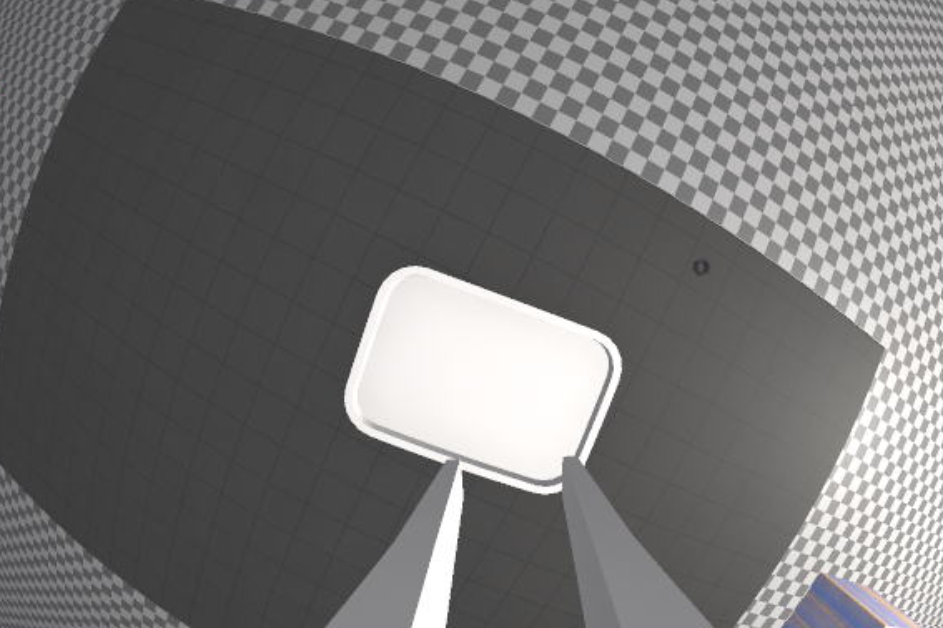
> Check whether the tray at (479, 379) sits less than 0.14 metres away from the jaw tips. (Y/N)
N
> How far must you still advance to be level with the nut? Tell me briefly.
0.237 metres or so.
> To get the tool pointing straight at the nut, which way do I go and by how much? Tell me briefly.
About 0.166 metres to the right and 0.064 metres up.
> which one closer to gripper, the point at (145, 326) or the point at (606, 359)? Answer in a sentence.
The point at (606, 359) is nearer.
> Would a 0.14 metres advance of the TCP along its approach vector fall short of the point at (122, 372)? (Y/N)
Y
> Is the point at (122, 372) to your left, gripper-wise? (Y/N)
Y
